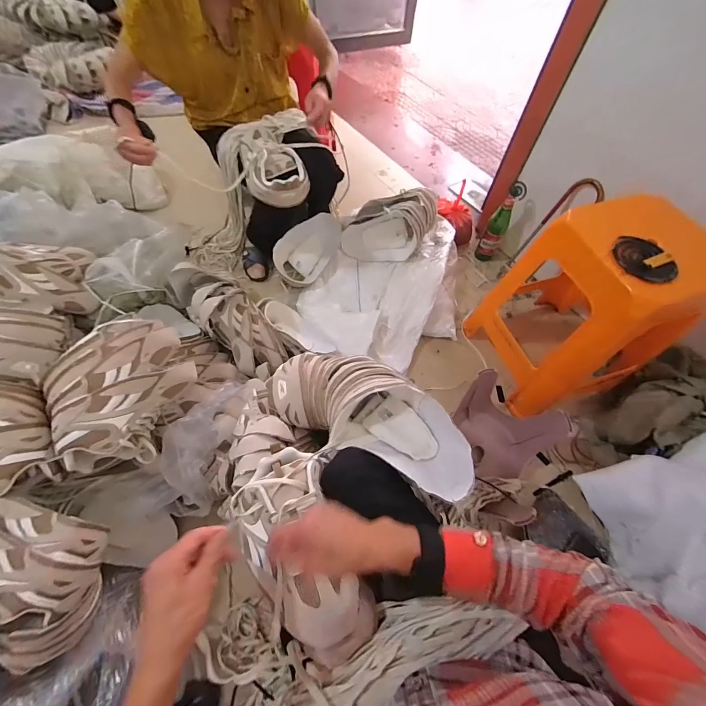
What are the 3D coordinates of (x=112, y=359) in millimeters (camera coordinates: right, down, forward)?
(-462, 12, 635)

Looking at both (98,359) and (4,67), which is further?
(4,67)

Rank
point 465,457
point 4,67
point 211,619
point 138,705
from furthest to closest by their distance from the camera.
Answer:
point 4,67
point 211,619
point 465,457
point 138,705

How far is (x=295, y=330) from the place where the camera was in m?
1.07

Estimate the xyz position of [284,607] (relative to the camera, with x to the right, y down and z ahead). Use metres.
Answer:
(-0.083, 0.310, 0.402)

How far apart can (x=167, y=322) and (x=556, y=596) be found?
111.6 cm

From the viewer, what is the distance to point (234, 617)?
731 millimetres

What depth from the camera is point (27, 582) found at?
19.91 inches

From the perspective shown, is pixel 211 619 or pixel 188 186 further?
pixel 188 186

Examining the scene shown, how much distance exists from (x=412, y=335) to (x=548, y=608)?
0.83 metres

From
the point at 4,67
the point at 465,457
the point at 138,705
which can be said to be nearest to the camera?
the point at 138,705

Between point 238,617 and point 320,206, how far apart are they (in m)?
1.12

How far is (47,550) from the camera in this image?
51.9 cm

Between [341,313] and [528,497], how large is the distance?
743 millimetres

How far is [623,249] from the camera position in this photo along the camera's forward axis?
2.187 ft

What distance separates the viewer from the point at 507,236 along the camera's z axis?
1375 millimetres

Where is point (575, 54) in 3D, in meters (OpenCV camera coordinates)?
(0.590, -0.790, 0.873)

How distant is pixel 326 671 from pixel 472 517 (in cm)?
51.6

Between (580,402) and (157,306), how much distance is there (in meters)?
1.39

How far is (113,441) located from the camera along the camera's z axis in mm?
611

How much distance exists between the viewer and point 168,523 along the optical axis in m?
0.78

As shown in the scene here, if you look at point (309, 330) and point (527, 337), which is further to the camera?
point (527, 337)

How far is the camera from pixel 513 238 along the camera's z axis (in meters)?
1.35
